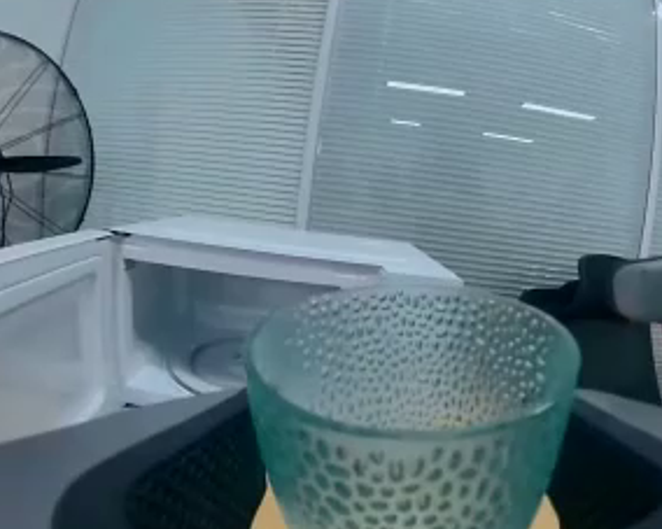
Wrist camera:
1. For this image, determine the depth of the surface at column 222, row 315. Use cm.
70
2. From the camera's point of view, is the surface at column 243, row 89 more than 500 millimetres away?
yes
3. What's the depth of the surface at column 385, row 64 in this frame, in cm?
92
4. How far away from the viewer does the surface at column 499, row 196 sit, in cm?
92
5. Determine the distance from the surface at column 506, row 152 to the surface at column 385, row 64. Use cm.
45
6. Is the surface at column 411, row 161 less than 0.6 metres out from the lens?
no
